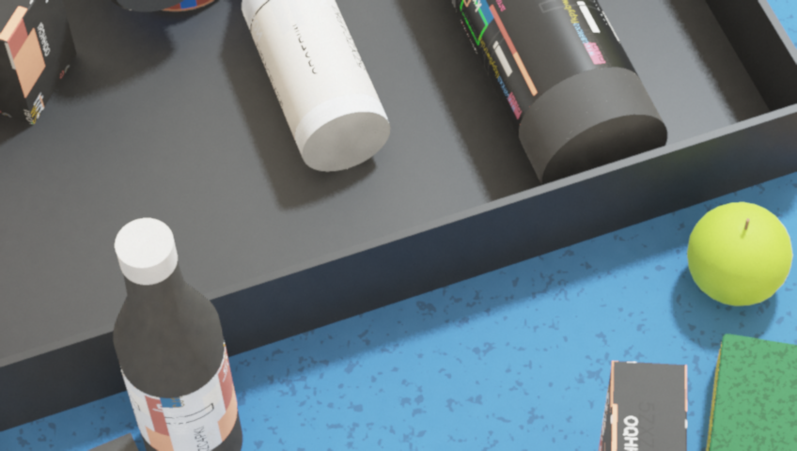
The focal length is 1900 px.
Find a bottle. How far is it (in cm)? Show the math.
Position in the image: (172, 349)
Edge pixels: (116, 350), (221, 328)
Apparent span = √((221 − 116)² + (350 − 328)²) = 107 px
Actual span ≈ 5.9 cm
Depth = focal length × actual span / apparent span = 1900 × 5.9 / 107 = 104.8 cm
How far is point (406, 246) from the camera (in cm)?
117.1
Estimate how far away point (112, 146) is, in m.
1.291
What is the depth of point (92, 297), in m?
1.227
